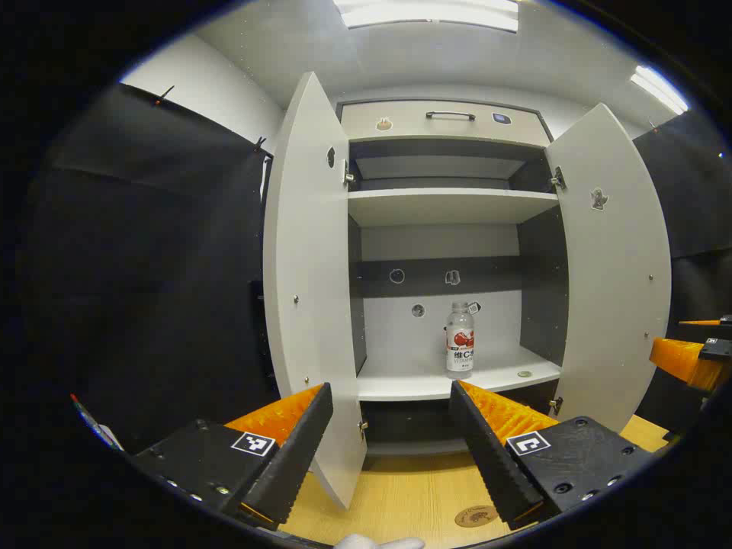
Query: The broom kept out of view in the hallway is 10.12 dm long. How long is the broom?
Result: The broom is 10.12 dm long.
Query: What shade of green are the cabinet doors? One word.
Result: White
Query: So how far away from us is the point at <313, 420> in this picture?
Result: approximately 11.0 centimeters
Query: At what distance from the camera does the cabinet at <447, 122> appear?
Result: approximately 40.0 centimeters
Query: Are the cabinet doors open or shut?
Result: The cabinet doors are open.
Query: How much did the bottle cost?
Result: I can't tell the bottle's price from the photo.
Query: What's the depth to the bottle at <460, 338>?
Result: approximately 44.9 centimeters
